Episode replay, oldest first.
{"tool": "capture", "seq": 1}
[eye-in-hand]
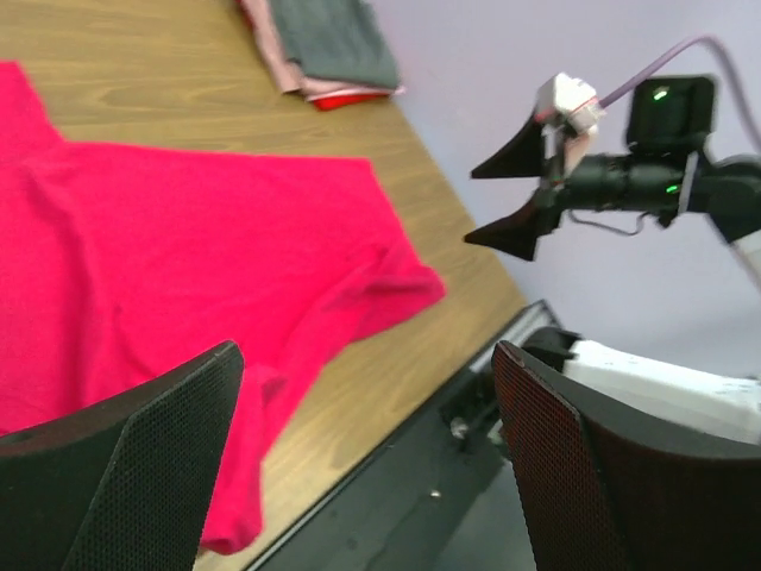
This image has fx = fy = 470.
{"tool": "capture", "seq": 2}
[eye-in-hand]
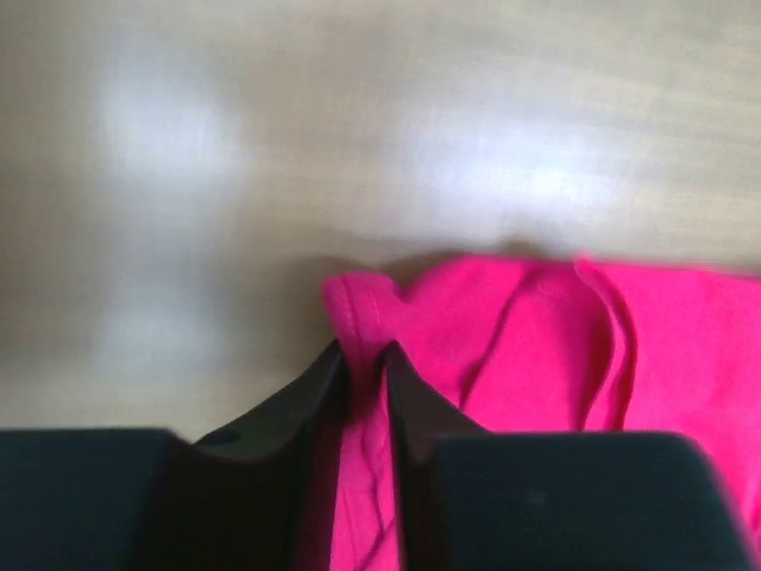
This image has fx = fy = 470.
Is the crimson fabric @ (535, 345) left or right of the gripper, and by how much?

right by 5.9 centimeters

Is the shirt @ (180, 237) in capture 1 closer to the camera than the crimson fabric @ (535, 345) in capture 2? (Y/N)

N

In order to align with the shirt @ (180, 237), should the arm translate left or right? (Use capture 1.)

left

